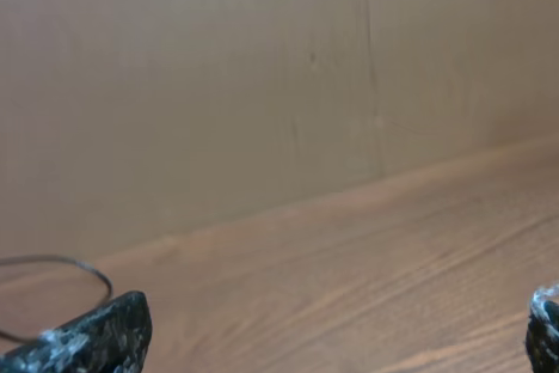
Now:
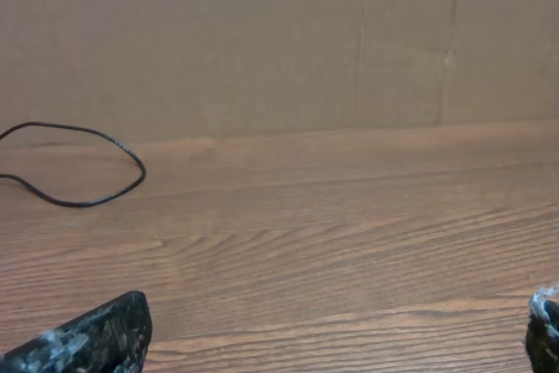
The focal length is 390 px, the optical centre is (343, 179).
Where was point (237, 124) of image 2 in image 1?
[195, 218]
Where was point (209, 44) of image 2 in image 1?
[155, 152]
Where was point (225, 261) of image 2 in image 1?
[201, 365]
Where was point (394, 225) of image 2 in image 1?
[355, 291]
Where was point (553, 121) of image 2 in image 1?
[485, 152]
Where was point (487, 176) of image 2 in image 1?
[433, 221]
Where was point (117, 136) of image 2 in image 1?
[78, 255]
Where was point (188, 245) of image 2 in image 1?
[163, 357]
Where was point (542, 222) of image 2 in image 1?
[486, 258]
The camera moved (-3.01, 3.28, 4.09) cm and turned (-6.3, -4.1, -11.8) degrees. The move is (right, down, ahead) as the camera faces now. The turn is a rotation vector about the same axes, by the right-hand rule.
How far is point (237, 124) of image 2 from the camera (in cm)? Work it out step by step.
Match in image 1: (195, 218)
Lens distortion: small
Without the rotation = (195, 218) rotated by (6.3, 4.1, 11.8) degrees = (226, 147)
Disparity in y = 147 - 124 = 23 px
Pixels from centre = 147 - 179 = -32 px
Depth = (focal length * move down - pixels from centre * move ahead) / disparity = (390 * 3.28 - (-32) * 4.09) / 23 = (1279.2 - (-130.88)) / 23 = 1410.08 / 23 = 61.3 cm
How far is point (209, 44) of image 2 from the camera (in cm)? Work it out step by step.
Match in image 1: (155, 152)
Lens distortion: small
Without the rotation = (155, 152) rotated by (6.3, 4.1, 11.8) degrees = (199, 75)
Disparity in y = 75 - 44 = 31 px
Pixels from centre = 75 - 179 = -104 px
Depth = (focal length * move down - pixels from centre * move ahead) / disparity = (390 * 3.28 - (-104) * 4.09) / 31 = (1279.2 - (-425.36)) / 31 = 1704.56 / 31 = 55.0 cm
